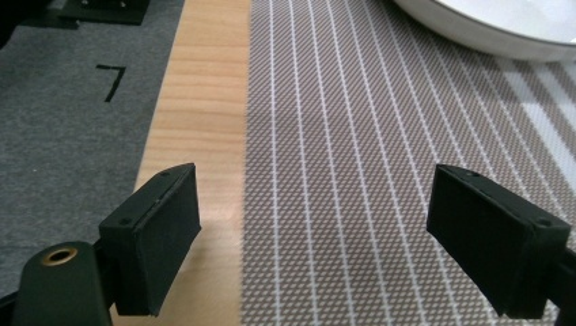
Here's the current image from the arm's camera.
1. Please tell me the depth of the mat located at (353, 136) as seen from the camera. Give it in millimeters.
142 mm.
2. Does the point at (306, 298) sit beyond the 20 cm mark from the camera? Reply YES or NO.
NO.
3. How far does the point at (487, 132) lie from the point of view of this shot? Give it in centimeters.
15.2 cm.
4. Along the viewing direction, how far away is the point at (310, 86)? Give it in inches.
6.1 in.
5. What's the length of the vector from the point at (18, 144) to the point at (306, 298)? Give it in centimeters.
106.8 cm.
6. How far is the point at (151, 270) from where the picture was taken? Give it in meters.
0.065 m.
